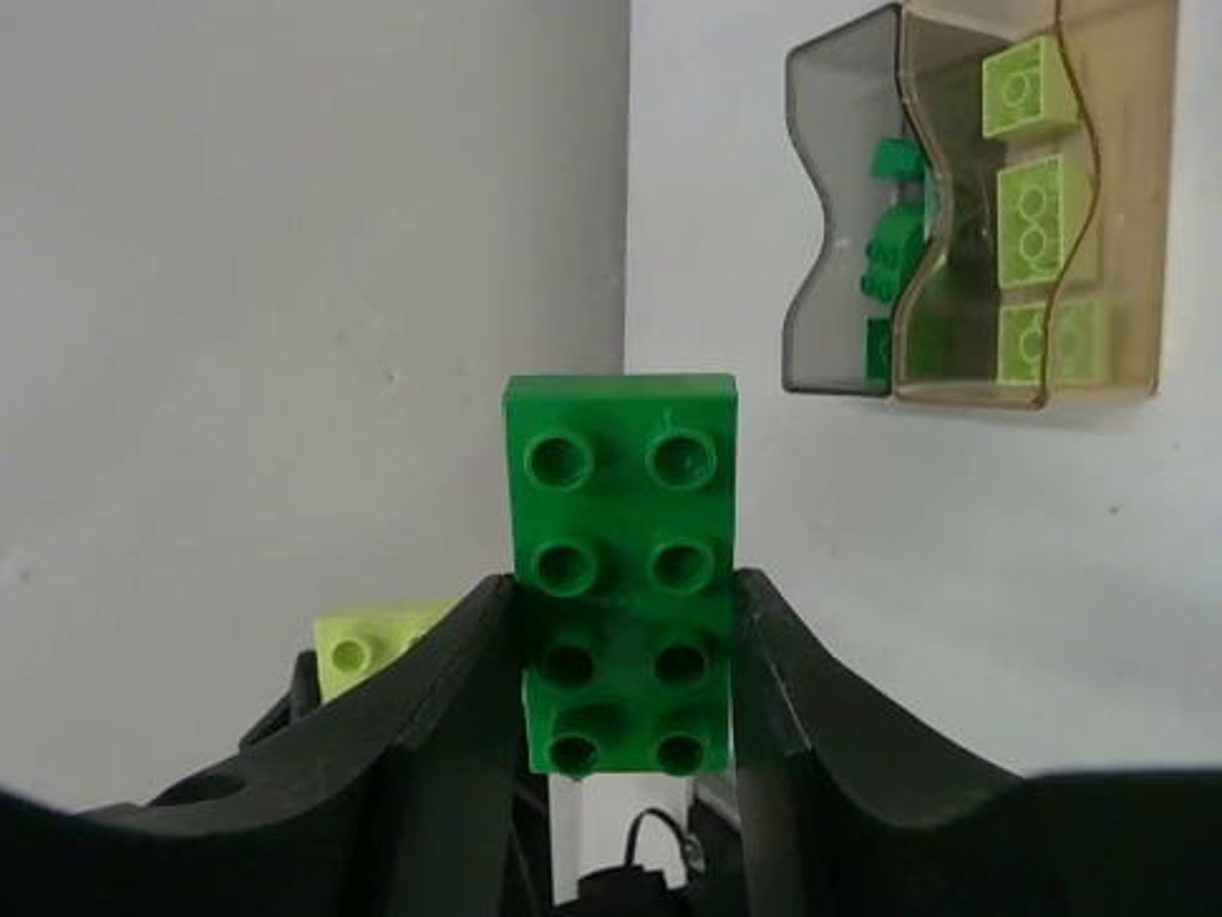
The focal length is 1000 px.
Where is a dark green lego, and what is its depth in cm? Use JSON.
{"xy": [623, 532], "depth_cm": 13.8}
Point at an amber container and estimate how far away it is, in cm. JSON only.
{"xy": [1124, 157], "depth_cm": 37.6}
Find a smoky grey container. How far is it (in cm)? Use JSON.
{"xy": [827, 177], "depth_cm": 47.5}
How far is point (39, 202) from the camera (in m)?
0.664
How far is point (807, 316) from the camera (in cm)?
47.8
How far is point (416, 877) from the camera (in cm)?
8.3
